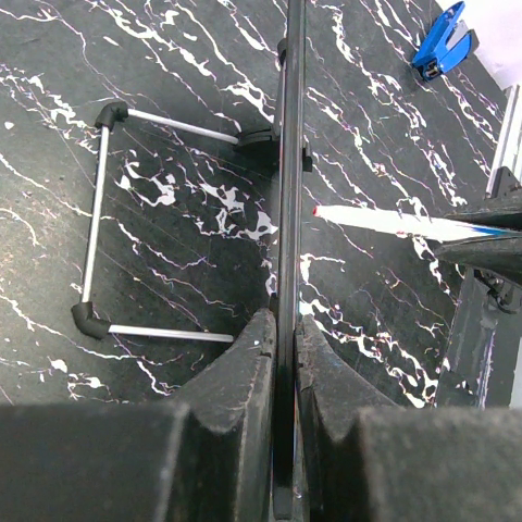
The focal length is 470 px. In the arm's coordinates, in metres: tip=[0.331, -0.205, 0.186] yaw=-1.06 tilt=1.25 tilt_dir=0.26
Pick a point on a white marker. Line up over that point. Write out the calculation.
White marker: pixel (387, 222)
Where the gripper would land: (110, 360)
Offset right in the picture ≈ 0.068 m
Offset up in the picture ≈ 0.055 m
Picture right, in the arm's axes = (cos(yaw), sin(yaw)) = (cos(-1.06), sin(-1.06)) = (0.489, -0.872)
Picture up, in the arm's axes = (-sin(yaw), cos(yaw)) = (0.872, 0.489)
Move = offset right · picture right + offset up · picture up = 0.068 · (0.489, -0.872) + 0.055 · (0.872, 0.489) = (0.081, -0.032) m
Target = tip + move = (0.331, -0.205) + (0.081, -0.032) = (0.412, -0.237) m
Distance to move = √(0.081² + (-0.032)²) = 0.087 m
Already lined up (within 0.02 m)? 0.087 ≥ 0.02, so no
